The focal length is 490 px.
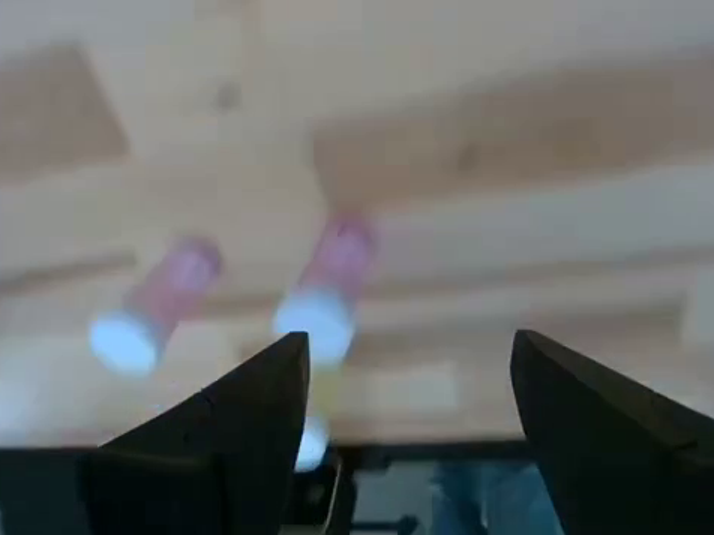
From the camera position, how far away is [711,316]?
19.8 cm

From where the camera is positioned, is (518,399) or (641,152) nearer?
(518,399)

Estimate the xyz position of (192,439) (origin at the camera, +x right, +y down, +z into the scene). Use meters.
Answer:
(-0.020, 0.021, 0.061)

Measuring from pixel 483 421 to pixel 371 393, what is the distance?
6.2 centimetres

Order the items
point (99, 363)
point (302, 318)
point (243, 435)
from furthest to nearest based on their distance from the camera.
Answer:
point (99, 363) > point (302, 318) > point (243, 435)

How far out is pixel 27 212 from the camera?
0.742 feet

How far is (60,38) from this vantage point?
17.9 centimetres

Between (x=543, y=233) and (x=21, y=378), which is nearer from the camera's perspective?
(x=543, y=233)

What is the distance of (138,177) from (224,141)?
0.04m

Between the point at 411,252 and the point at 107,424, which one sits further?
the point at 107,424

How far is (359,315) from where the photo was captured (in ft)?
0.76

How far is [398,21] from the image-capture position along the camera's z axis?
15.6 centimetres

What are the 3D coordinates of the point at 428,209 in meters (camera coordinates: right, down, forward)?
(0.028, -0.023, 0.192)

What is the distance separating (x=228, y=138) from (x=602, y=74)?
5.28 inches

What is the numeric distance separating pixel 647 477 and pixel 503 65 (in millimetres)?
135

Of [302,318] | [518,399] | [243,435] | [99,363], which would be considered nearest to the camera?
[243,435]

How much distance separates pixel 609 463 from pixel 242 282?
0.19m

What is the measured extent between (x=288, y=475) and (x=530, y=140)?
0.450 feet

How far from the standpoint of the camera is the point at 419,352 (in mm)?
238

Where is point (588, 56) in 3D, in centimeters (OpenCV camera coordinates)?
(7.4, -6.7, 15.2)

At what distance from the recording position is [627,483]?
65 millimetres

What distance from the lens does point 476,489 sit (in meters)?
0.27

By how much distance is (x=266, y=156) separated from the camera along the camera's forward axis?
19.1 cm
